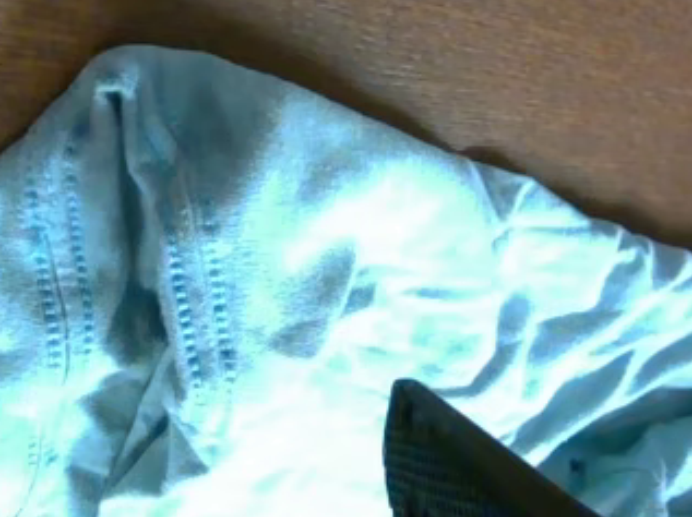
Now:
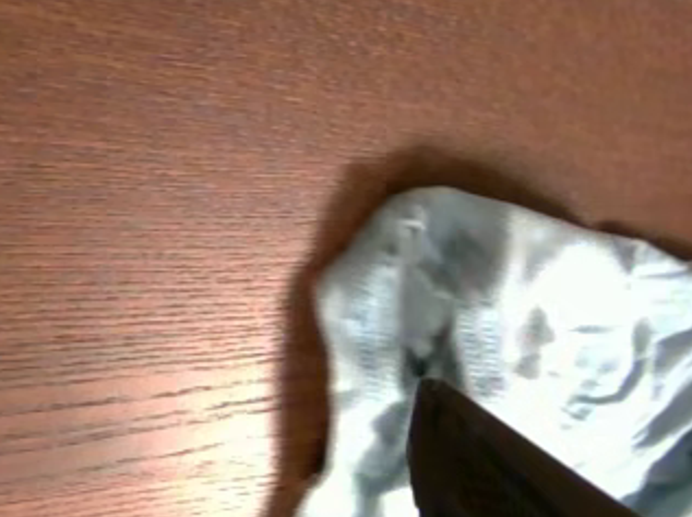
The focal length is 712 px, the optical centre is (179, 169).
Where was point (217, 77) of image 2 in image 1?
out of view
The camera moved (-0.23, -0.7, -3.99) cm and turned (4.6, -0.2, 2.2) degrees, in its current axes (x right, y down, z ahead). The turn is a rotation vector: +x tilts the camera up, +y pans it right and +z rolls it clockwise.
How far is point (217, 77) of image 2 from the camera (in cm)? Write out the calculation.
In image 1: out of view, so can't triangulate
Estimated depth ≈ 18.8 cm
